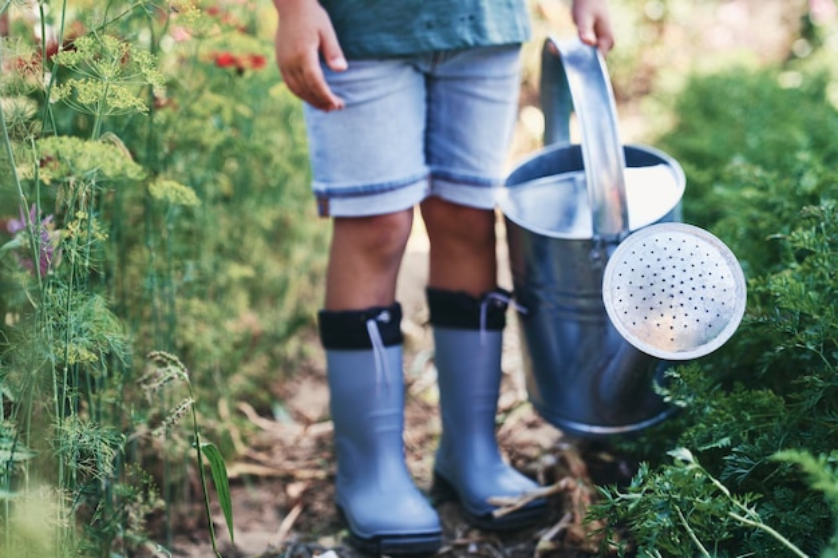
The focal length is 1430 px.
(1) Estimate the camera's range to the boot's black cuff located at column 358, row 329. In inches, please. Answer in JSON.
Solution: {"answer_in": 59}
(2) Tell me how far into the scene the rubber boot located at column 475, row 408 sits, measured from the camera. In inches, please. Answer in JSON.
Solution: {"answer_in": 62}
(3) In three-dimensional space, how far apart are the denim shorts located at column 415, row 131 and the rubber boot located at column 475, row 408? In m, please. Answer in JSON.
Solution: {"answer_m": 0.32}
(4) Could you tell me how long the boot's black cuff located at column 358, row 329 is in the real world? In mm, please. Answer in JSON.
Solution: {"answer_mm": 85}
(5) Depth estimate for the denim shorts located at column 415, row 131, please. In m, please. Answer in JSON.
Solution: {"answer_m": 1.46}
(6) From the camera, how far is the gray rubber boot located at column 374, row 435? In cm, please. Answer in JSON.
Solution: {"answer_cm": 151}
